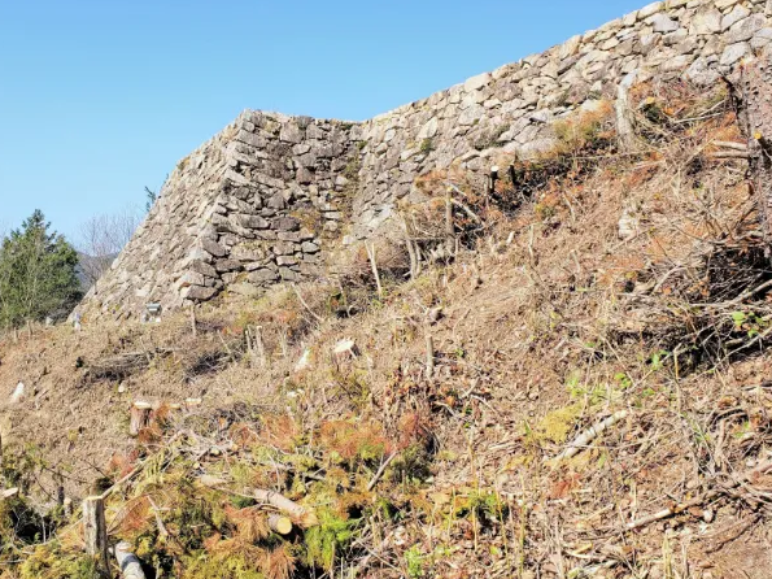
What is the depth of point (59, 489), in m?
5.492
